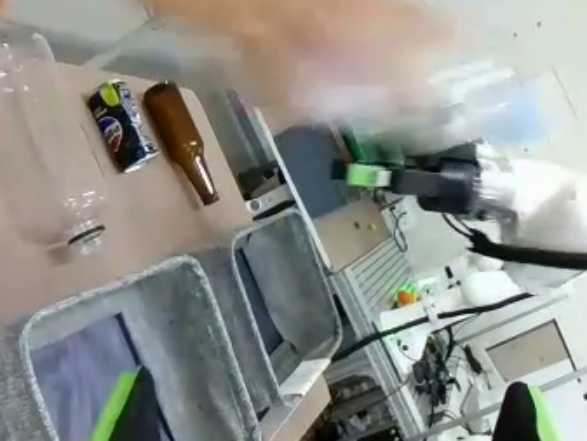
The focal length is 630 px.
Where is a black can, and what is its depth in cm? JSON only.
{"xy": [115, 107], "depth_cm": 76.9}
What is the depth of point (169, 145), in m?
0.886
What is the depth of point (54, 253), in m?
0.615
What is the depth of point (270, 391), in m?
0.711
